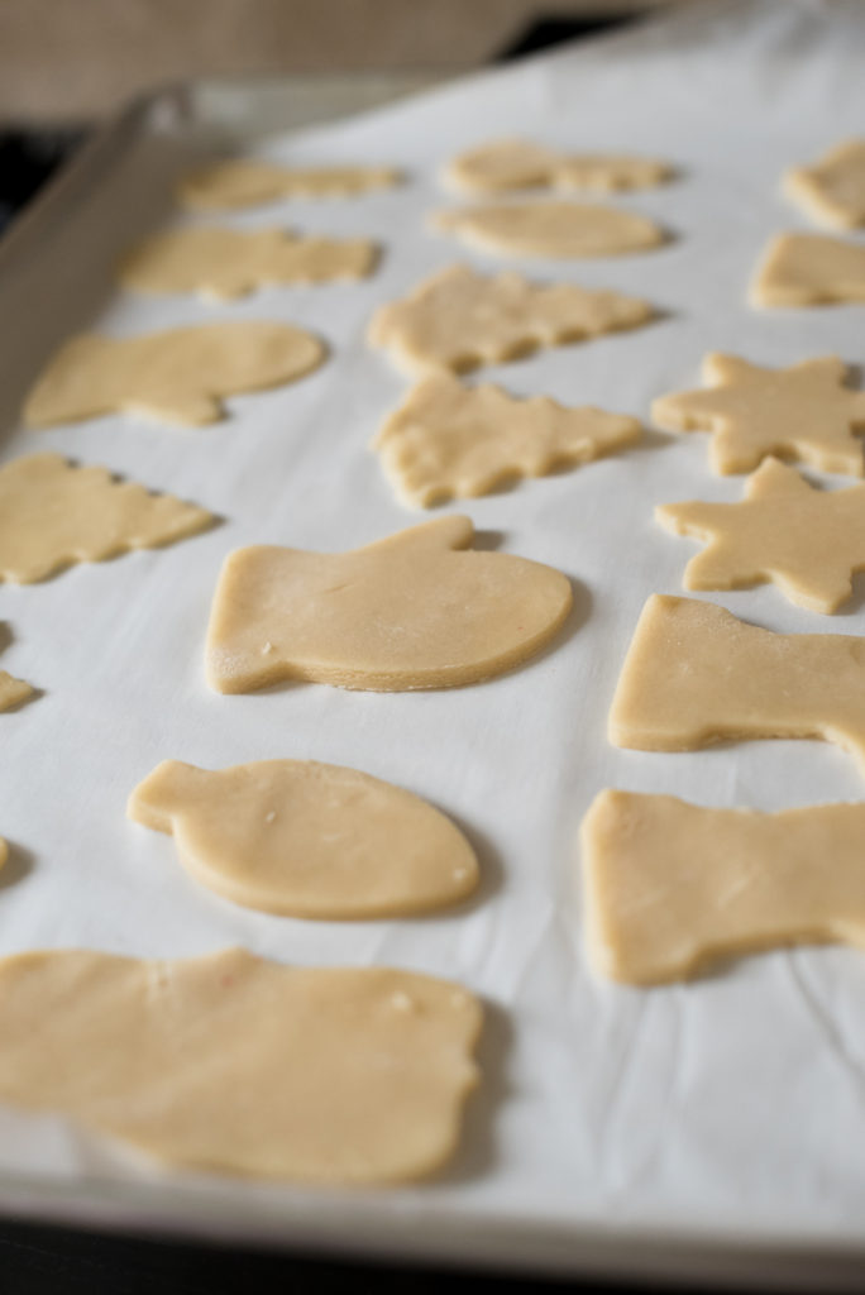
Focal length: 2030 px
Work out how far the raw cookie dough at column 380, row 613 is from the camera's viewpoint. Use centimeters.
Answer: Depth: 48.0 cm.
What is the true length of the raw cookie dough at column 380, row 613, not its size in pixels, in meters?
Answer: 0.086 m or so.
